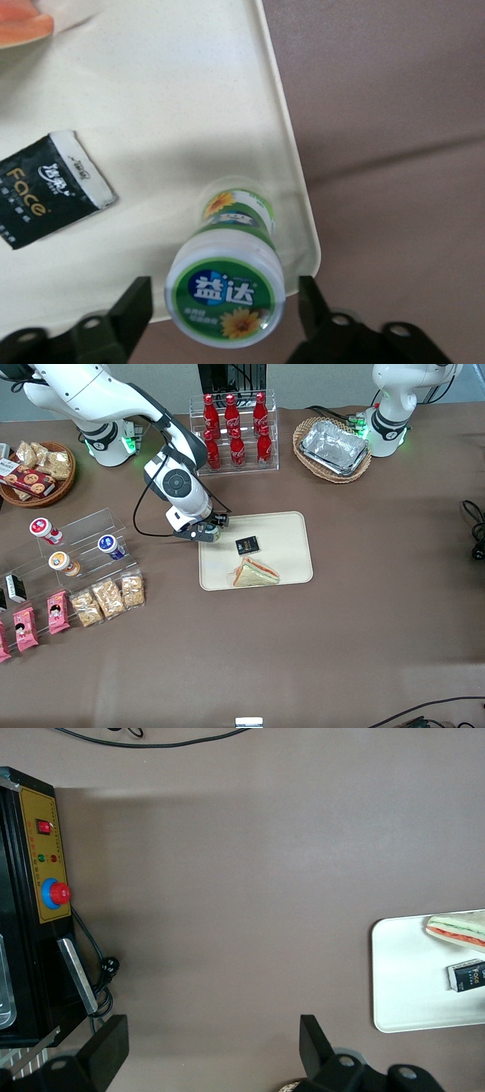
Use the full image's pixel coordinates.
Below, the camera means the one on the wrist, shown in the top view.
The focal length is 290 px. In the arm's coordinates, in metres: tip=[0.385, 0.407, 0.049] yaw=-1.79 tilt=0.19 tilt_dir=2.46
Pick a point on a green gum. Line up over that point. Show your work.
Green gum: at (225, 293)
Going straight down, the gripper lands at: (227, 282)
Offset right in the image ≈ 0.003 m
Offset up in the image ≈ 0.013 m (measured parallel to the ground, though from here the point appears below the landing spot)
Image right, in the arm's axes = (cos(yaw), sin(yaw)) = (cos(-1.79), sin(-1.79)) = (-0.217, -0.976)
Image up, in the arm's axes = (-sin(yaw), cos(yaw)) = (0.976, -0.217)
Move = offset right × image right + offset up × image up = 0.003 × (-0.217, -0.976) + 0.013 × (0.976, -0.217) = (0.012, -0.006) m
New position = tip + move = (0.385, 0.407) + (0.012, -0.006) = (0.397, 0.401) m
Length of the move = √(0.012² + (-0.006)²) = 0.013 m
Lined up already (within 0.02 m)? 0.013 < 0.02, so yes
